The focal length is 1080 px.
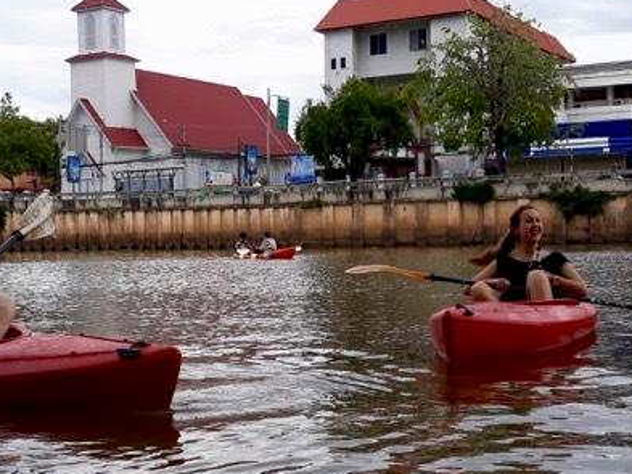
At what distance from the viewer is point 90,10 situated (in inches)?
2727

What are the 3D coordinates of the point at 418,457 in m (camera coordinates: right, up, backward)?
(0.58, -1.24, -6.06)

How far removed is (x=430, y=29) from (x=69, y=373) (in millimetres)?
60104

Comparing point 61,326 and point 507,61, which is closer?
point 61,326

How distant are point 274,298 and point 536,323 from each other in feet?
31.0

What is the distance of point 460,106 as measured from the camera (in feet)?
161

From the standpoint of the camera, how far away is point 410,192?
46.4 m

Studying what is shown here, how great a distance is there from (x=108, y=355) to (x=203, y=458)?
1537 mm

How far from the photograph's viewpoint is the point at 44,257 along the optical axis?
4794 cm

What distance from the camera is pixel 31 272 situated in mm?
33150

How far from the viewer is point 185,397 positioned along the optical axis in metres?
8.39

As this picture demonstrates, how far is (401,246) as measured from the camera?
149 feet

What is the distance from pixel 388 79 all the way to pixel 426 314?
5420 centimetres

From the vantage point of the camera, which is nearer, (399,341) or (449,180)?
(399,341)

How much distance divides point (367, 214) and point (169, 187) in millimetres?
20334

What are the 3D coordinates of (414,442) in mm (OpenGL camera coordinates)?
(586, -1235, -6485)

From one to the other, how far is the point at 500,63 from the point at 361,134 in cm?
1087

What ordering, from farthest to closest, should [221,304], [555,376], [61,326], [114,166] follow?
1. [114,166]
2. [221,304]
3. [61,326]
4. [555,376]

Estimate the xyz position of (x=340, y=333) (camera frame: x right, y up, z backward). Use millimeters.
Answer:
(290, -1170, -13075)

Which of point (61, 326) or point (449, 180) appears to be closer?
point (61, 326)

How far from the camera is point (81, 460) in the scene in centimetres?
616

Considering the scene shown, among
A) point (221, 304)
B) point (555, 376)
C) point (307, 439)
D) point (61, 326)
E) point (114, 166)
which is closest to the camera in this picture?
point (307, 439)

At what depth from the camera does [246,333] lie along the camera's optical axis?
1330 centimetres
